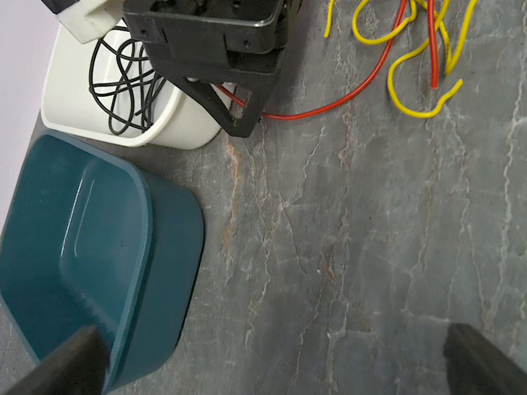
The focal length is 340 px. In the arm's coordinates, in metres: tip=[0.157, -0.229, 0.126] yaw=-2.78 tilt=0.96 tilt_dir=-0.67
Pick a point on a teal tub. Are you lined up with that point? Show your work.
Teal tub: at (100, 254)
Spot straight below the gripper: (394, 310)
Gap right in the picture ≈ -0.298 m
Gap up in the picture ≈ 0.037 m
Picture right, in the arm's axes = (cos(yaw), sin(yaw)) = (cos(-2.78), sin(-2.78)) = (-0.935, -0.354)
Picture up, in the arm's axes = (-sin(yaw), cos(yaw)) = (0.354, -0.935)
Move = gap right × picture right + gap up × picture up = -0.298 × (-0.935, -0.354) + 0.037 × (0.354, -0.935) = (0.292, 0.071) m
New position = tip + move = (0.157, -0.229) + (0.292, 0.071) = (0.449, -0.158) m
Distance to move = √(0.292² + 0.071²) = 0.301 m
Lined up (within 0.02 m)? 0.301 ≥ 0.02, so no
